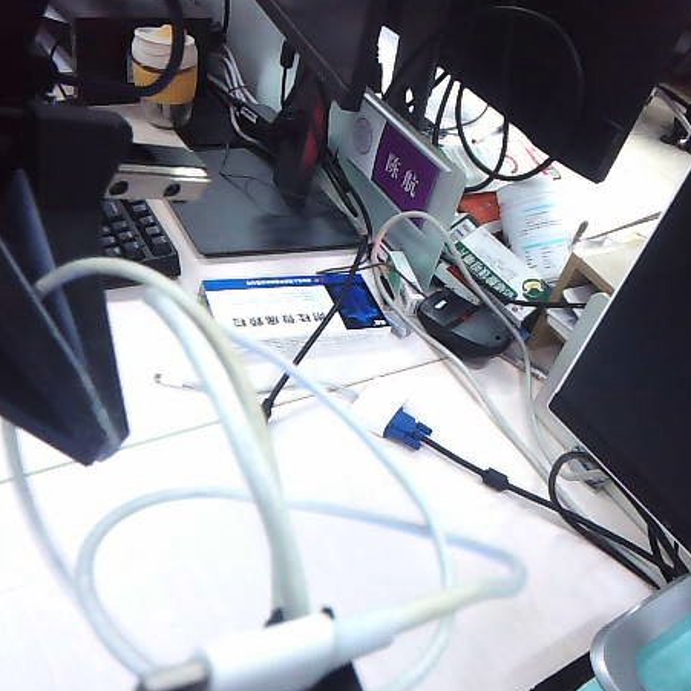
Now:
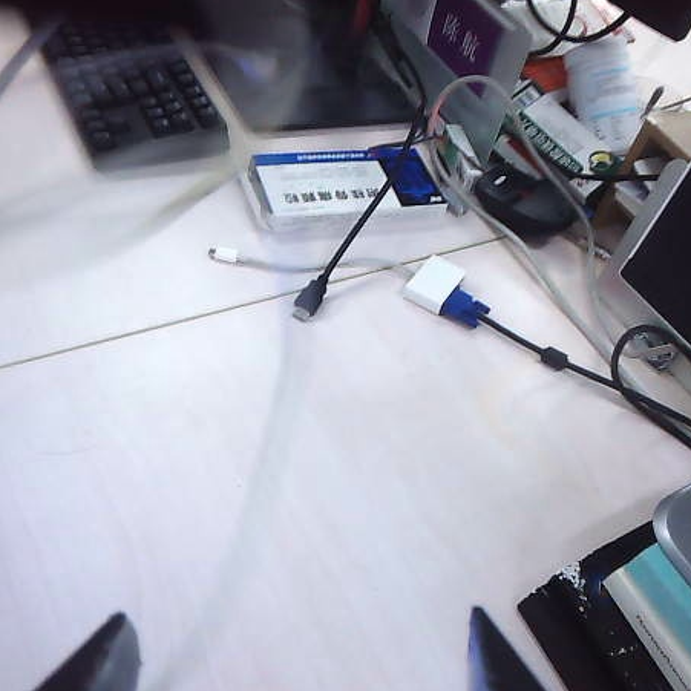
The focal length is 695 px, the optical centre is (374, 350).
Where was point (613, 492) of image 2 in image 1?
[556, 618]
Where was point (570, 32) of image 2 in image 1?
[502, 171]
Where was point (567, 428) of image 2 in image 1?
[509, 551]
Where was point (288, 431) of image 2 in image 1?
[229, 562]
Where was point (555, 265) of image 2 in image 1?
[494, 386]
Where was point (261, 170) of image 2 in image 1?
[210, 295]
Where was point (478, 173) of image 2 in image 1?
[420, 298]
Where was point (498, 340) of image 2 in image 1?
[440, 462]
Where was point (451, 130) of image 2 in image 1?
[394, 257]
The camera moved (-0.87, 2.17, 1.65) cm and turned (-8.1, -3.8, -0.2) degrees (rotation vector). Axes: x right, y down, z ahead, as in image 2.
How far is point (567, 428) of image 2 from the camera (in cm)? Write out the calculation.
In image 1: (509, 551)
Lens distortion: small
Corrected for the turn = (509, 551) rotated by (8.1, 3.8, 0.2) degrees = (552, 451)
Disparity in y = 451 - 428 = 23 px
Pixels from centre = 451 - 350 = 101 px
Depth = (focal length * move down - pixels from centre * move ahead) / disparity = (695 * 2.17 - 101 * 1.65) / 23 = (1508.15 - 166.65) / 23 = 1341.5 / 23 = 58.3 cm
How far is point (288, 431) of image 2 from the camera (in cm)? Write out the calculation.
In image 1: (229, 562)
Lens distortion: small
Corrected for the turn = (229, 562) rotated by (8.1, 3.8, 0.2) degrees = (280, 456)
Disparity in y = 456 - 431 = 25 px
Pixels from centre = 456 - 350 = 106 px
Depth = (focal length * move down - pixels from centre * move ahead) / disparity = (695 * 2.17 - 106 * 1.65) / 25 = (1508.15 - 174.9) / 25 = 1333.25 / 25 = 53.3 cm
